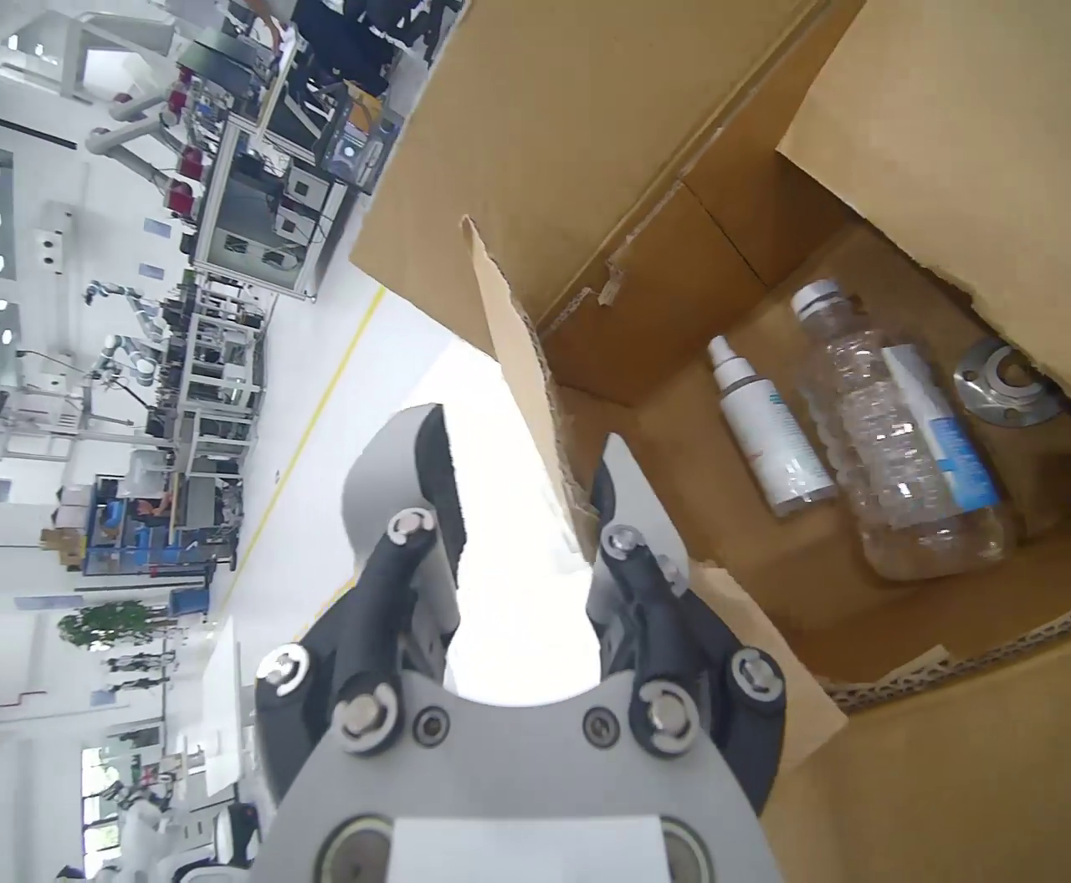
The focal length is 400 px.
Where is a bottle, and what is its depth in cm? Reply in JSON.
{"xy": [790, 473], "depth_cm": 25.3}
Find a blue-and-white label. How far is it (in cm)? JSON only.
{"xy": [924, 400], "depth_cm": 20.8}
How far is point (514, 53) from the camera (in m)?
0.182
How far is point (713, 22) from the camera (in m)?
0.169
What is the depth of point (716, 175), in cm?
22.0
